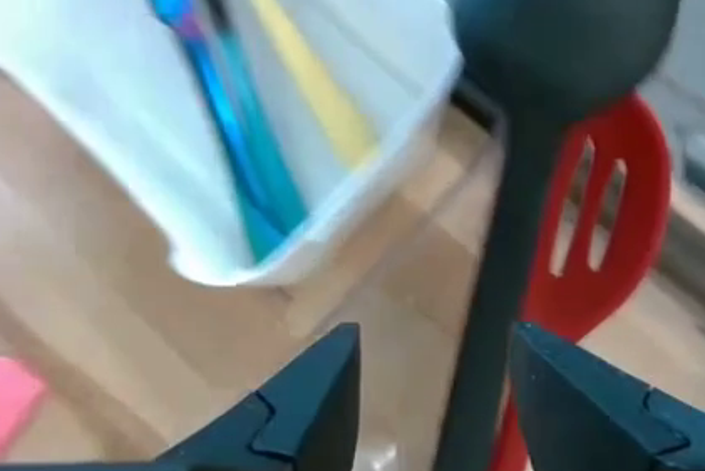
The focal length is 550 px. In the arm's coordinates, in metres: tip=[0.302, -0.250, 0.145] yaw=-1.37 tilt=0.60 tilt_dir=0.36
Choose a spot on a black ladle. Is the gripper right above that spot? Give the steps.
Black ladle: pixel (556, 29)
Where the gripper would land: (449, 370)
Error right in the picture ≈ 0.033 m
Error up in the picture ≈ 0.091 m
Picture right, in the arm's axes = (cos(yaw), sin(yaw)) = (cos(-1.37), sin(-1.37)) = (0.199, -0.980)
Picture up, in the arm's axes = (-sin(yaw), cos(yaw)) = (0.980, 0.199)
Move = error right · picture right + error up · picture up = 0.033 · (0.199, -0.980) + 0.091 · (0.980, 0.199) = (0.096, -0.014) m
Goal = tip + move = (0.302, -0.250) + (0.096, -0.014) = (0.398, -0.264) m
Length of the move = √(0.096² + (-0.014)²) = 0.097 m
Lined up (within 0.02 m)? 0.097 ≥ 0.02, so no
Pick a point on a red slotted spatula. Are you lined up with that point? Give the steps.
Red slotted spatula: pixel (607, 196)
Where the gripper would land: (449, 370)
Error right in the picture ≈ 0.054 m
Error up in the picture ≈ 0.054 m
Picture right, in the arm's axes = (cos(yaw), sin(yaw)) = (cos(-1.37), sin(-1.37)) = (0.199, -0.980)
Picture up, in the arm's axes = (-sin(yaw), cos(yaw)) = (0.980, 0.199)
Move = error right · picture right + error up · picture up = 0.054 · (0.199, -0.980) + 0.054 · (0.980, 0.199) = (0.064, -0.042) m
Goal = tip + move = (0.302, -0.250) + (0.064, -0.042) = (0.366, -0.292) m
Length of the move = √(0.064² + (-0.042)²) = 0.077 m
Lined up (within 0.02 m)? 0.077 ≥ 0.02, so no
